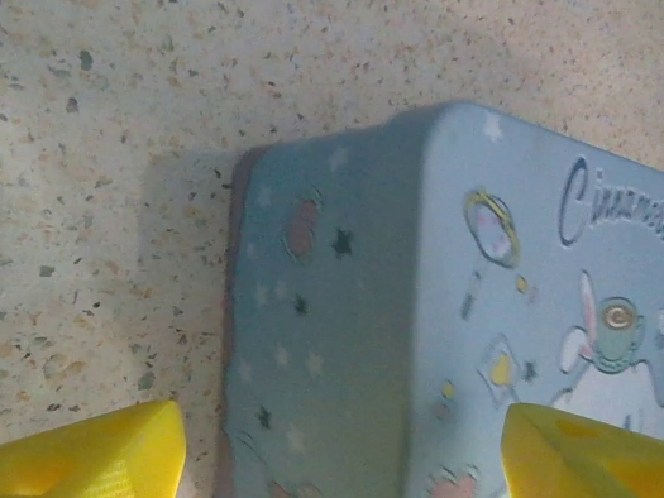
The range from the camera to point (137, 266) is 131mm.
When point (654, 281) and point (18, 338) are compared by camera distance, the farther is point (654, 281).
In camera coordinates, point (196, 206) has a depth of 140mm.
Comparing point (313, 302) with point (411, 207), the nearer to the camera is point (411, 207).
In camera coordinates, point (214, 397) has a depth of 147mm.
